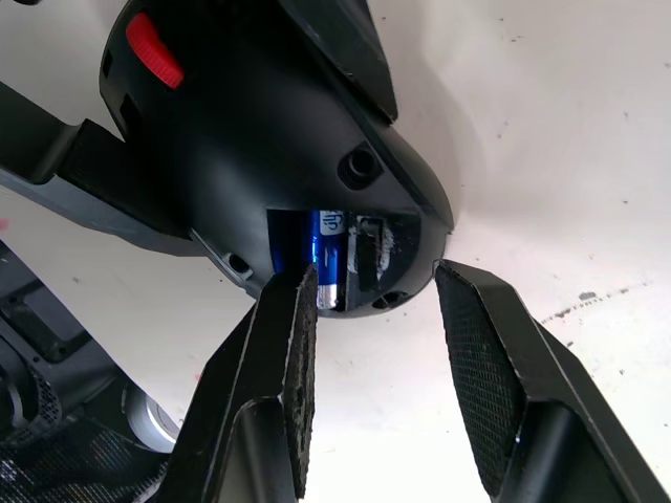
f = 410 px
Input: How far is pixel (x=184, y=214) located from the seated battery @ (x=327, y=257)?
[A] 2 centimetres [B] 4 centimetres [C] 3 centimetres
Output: [B] 4 centimetres
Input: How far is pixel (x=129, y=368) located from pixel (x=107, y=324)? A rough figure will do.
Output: 2 centimetres
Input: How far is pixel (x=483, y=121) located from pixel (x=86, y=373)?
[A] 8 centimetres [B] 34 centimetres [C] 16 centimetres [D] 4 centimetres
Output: [B] 34 centimetres
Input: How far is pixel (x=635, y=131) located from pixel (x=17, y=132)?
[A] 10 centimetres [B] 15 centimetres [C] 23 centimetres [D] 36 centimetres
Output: [B] 15 centimetres
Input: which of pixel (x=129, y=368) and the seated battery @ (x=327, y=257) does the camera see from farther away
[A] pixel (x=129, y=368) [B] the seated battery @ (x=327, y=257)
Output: [A] pixel (x=129, y=368)
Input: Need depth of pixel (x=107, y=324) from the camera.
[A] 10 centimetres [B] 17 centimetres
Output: [B] 17 centimetres
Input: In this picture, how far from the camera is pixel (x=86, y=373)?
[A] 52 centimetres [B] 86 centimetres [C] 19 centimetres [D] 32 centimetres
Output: [D] 32 centimetres
